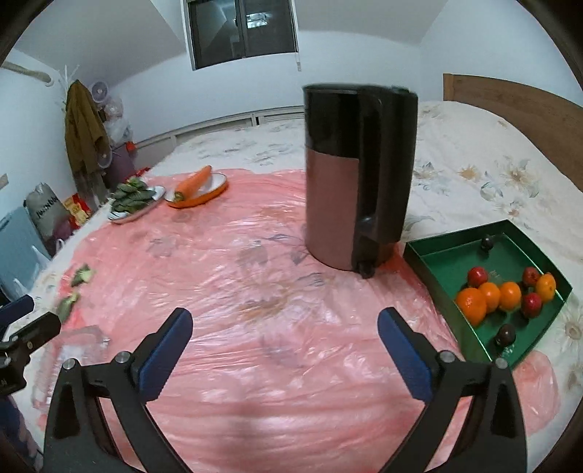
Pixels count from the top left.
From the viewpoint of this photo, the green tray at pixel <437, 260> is 27.6 centimetres away.
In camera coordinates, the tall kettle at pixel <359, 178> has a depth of 22.5 centimetres.
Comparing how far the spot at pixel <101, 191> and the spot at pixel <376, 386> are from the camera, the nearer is the spot at pixel <376, 386>.
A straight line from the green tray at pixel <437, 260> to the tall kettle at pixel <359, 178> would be 18.2 centimetres long.
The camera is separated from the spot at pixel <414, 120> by 13.2 centimetres.
